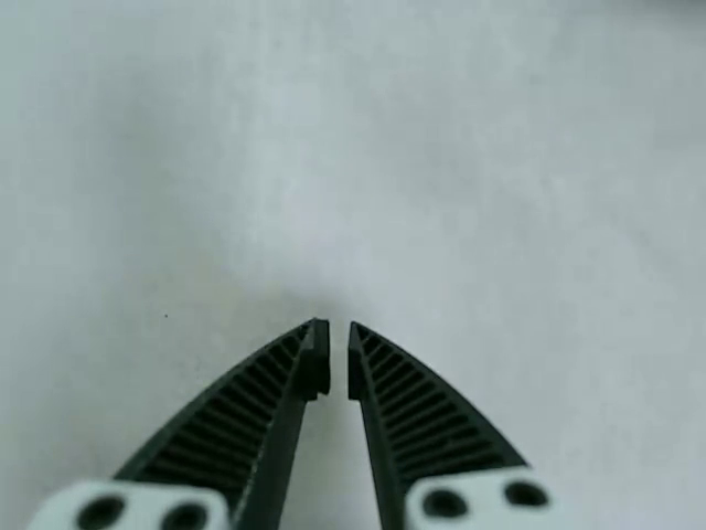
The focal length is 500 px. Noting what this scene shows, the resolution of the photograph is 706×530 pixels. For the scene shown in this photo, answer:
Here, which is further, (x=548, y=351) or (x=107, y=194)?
(x=107, y=194)

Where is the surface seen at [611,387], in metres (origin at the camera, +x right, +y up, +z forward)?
(0.066, -0.031, 0.128)

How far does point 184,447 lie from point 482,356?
0.080 m

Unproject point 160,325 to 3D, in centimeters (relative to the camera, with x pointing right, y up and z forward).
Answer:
(-5.9, -1.9, 15.4)

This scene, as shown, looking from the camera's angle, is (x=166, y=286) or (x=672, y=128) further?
(x=166, y=286)

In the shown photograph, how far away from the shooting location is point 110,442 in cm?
15.3

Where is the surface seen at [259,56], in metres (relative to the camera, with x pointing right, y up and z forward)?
(-0.030, 0.066, 0.159)

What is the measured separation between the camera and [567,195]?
0.444 ft

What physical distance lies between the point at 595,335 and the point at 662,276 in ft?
0.074

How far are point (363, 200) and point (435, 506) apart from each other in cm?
9.1

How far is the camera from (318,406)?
142 millimetres

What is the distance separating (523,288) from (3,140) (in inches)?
7.10

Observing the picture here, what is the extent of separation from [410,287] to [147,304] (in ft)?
0.270

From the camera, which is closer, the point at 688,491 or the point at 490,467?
the point at 490,467

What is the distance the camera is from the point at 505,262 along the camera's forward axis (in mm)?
136

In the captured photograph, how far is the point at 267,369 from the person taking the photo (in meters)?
0.112

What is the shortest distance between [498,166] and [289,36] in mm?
77

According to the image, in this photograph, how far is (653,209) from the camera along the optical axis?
0.430 feet

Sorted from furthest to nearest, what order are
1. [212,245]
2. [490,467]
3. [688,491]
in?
[212,245] → [688,491] → [490,467]

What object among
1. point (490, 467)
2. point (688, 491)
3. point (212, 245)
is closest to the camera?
point (490, 467)

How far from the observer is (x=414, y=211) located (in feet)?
0.469

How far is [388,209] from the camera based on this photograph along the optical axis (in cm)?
14.4

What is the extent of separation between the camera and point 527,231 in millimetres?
136
